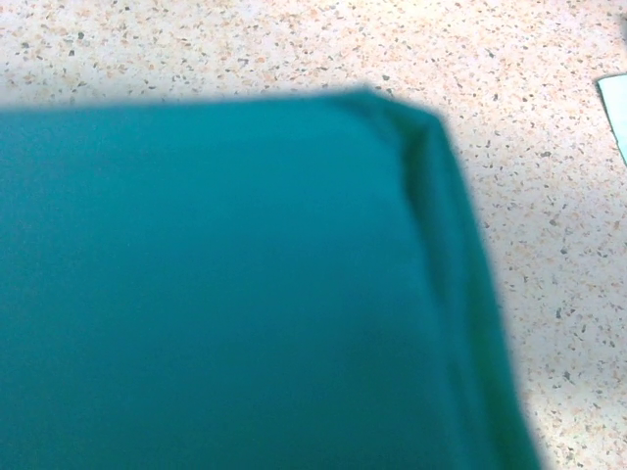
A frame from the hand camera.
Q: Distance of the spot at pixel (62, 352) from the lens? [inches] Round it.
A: 6 in
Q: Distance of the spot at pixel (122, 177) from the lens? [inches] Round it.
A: 7 in
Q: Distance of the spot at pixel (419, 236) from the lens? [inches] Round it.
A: 8 in
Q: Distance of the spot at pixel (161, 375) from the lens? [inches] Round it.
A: 6 in
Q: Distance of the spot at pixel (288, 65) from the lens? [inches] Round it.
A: 9 in
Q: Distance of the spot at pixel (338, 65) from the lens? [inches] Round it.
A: 9 in
